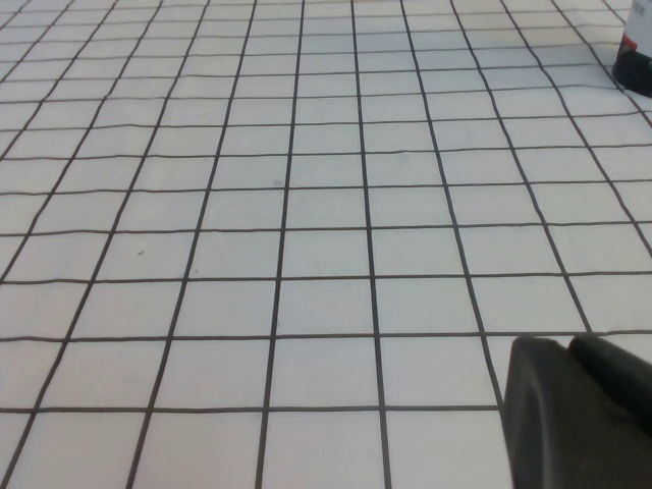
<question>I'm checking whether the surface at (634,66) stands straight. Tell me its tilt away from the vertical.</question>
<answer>About 2 deg</answer>
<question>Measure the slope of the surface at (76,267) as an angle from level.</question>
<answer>About 0 deg</answer>
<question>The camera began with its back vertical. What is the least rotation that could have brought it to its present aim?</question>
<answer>About 41 deg</answer>
